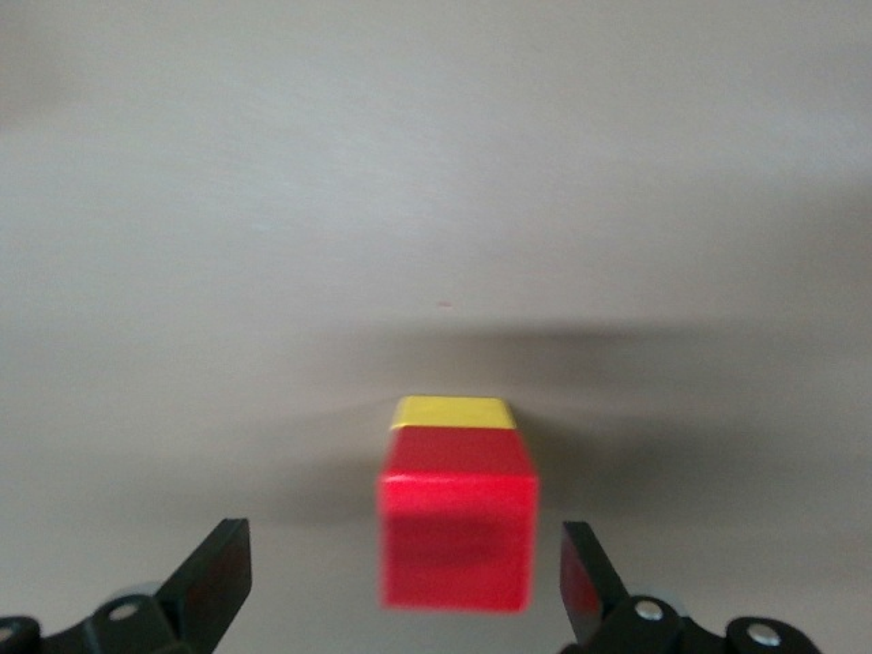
The width of the red block at column 458, row 487 is 49 mm.
